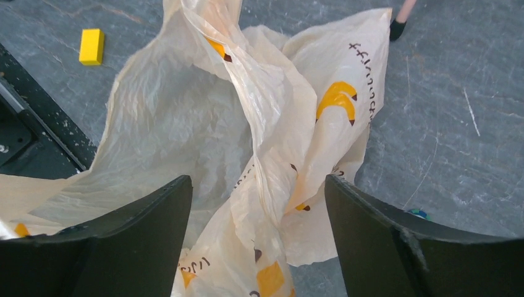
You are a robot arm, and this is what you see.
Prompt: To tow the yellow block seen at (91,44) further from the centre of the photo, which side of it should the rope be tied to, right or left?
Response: left

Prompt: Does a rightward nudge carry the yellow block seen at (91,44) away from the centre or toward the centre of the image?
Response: toward the centre

